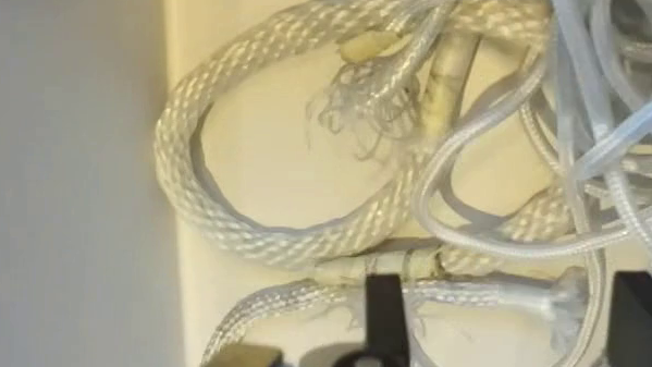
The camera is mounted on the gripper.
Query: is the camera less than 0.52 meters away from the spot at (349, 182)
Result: yes
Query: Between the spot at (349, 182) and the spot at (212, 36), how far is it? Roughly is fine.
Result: 0.09 meters
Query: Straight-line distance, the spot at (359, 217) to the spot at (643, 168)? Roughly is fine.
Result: 0.13 meters
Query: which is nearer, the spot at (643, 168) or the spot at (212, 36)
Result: the spot at (643, 168)
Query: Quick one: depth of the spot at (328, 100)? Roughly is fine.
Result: 0.36 meters
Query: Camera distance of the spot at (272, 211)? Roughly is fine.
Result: 0.40 meters
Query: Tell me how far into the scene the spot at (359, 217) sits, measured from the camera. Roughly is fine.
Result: 0.37 meters
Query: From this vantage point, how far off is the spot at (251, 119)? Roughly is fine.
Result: 0.38 meters
